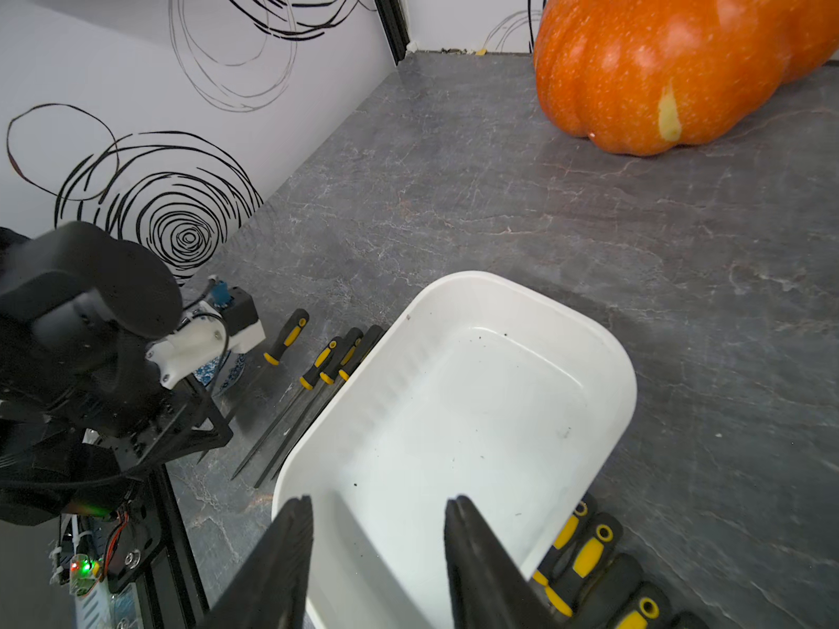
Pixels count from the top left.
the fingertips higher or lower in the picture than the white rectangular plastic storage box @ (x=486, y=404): Lower.
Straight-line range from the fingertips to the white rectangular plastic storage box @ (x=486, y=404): 217 millimetres.
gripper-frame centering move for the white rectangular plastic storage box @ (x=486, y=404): 89 millimetres right, 106 millimetres down.
